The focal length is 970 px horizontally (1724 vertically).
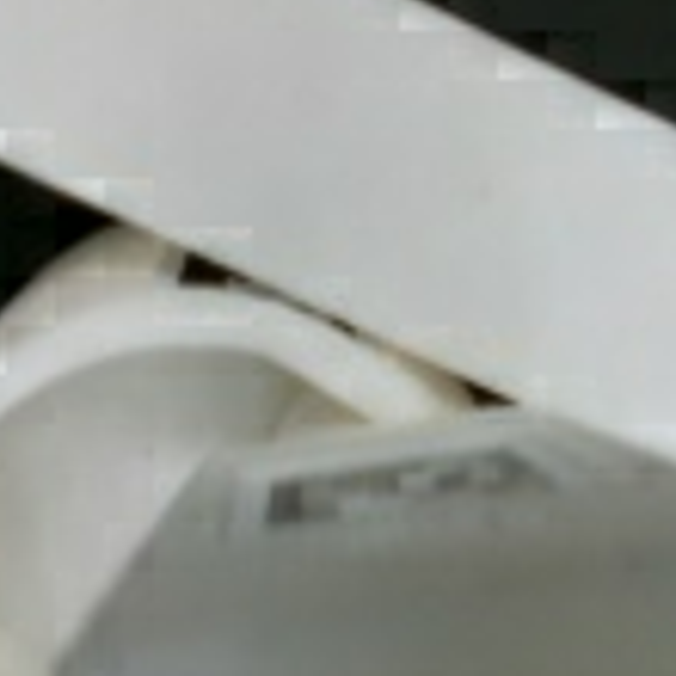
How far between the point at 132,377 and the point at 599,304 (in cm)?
5.8

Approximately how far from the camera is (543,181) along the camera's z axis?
0.341 feet

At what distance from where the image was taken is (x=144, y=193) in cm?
10.3

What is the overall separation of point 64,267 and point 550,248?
59mm

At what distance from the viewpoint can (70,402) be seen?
0.12 metres

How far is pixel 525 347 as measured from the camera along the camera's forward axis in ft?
0.35

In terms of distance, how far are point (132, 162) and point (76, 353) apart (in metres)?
0.01

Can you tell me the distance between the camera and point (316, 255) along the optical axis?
10.4 centimetres

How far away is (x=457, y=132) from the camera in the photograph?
0.10m

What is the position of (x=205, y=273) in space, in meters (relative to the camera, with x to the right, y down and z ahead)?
(-0.016, -0.004, 0.116)

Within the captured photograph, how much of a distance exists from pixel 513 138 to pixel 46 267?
6.5cm

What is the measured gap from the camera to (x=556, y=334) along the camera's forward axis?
106 mm

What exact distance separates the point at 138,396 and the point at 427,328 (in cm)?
4.0

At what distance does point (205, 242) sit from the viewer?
10.4 cm

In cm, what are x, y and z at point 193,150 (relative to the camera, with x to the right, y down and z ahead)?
(-1.5, -1.1, 10.2)

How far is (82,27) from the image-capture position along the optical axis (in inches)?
3.95

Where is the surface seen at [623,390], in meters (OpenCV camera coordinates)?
(0.032, 0.003, 0.107)

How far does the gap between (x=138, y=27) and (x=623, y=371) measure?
0.06 meters
